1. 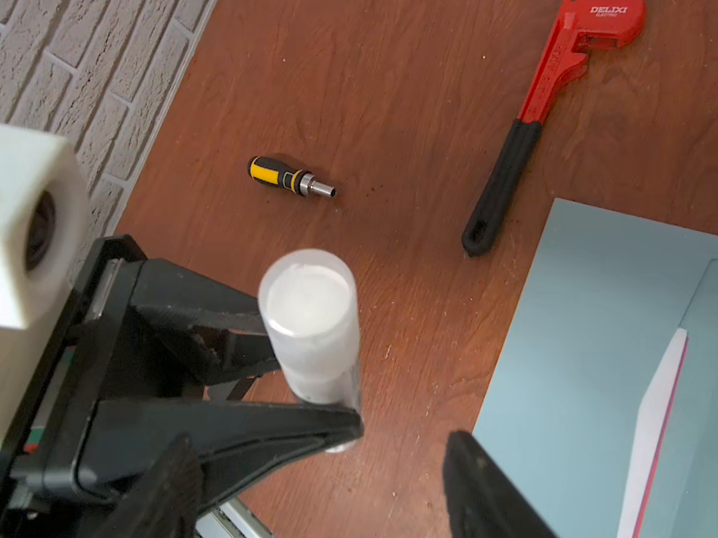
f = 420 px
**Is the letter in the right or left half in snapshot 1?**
right

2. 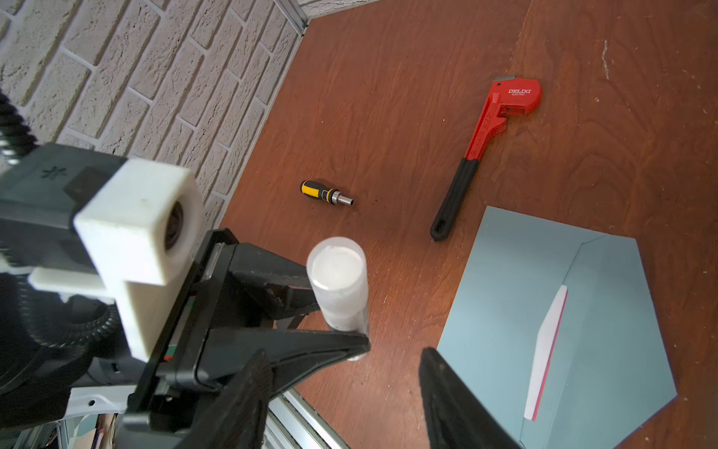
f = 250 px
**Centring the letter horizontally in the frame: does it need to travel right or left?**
left

